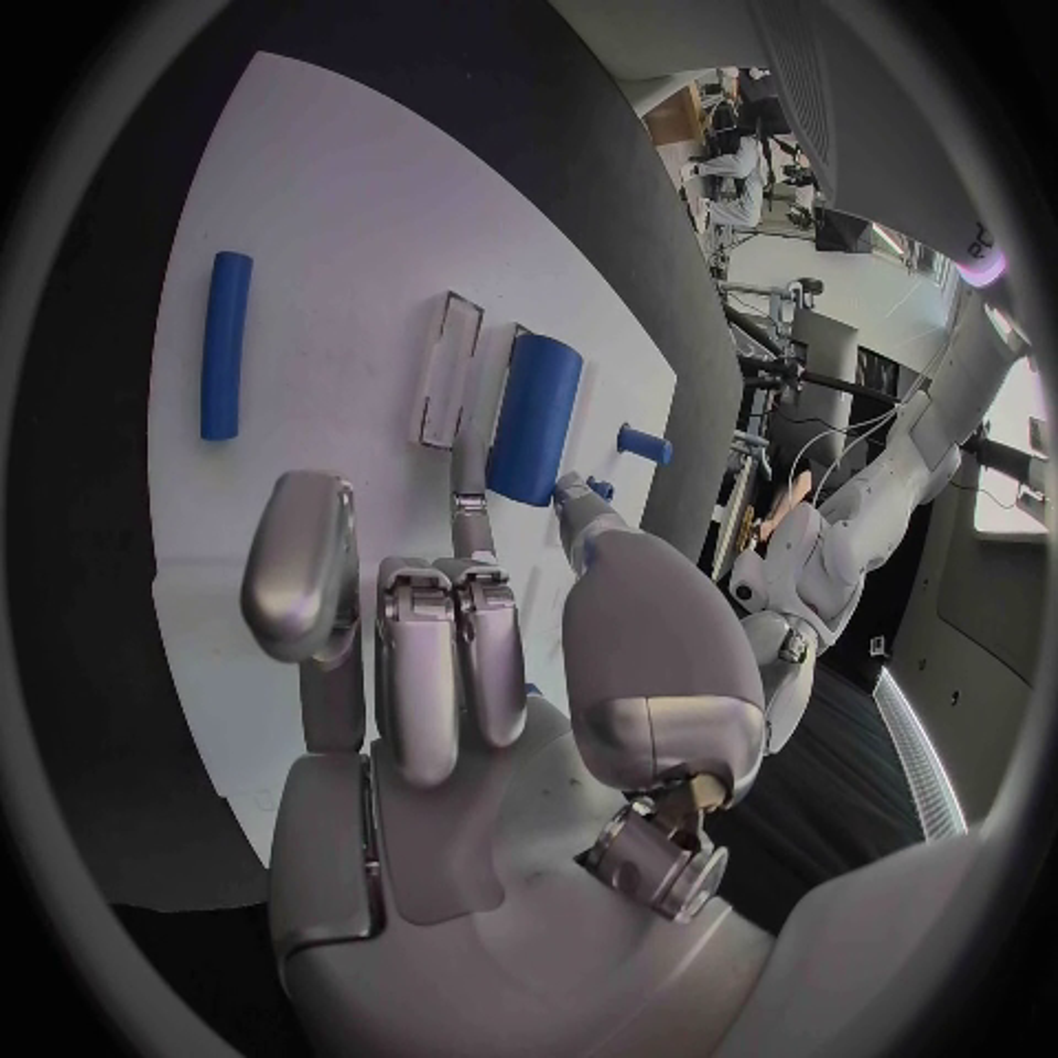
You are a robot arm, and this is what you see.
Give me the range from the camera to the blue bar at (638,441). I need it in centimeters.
Approximately 21.9cm.
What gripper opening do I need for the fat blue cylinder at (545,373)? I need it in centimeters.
My estimate is 2.9cm.
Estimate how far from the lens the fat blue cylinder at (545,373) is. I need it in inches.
Close to 4.8in.
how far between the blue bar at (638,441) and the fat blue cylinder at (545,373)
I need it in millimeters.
Around 127mm.
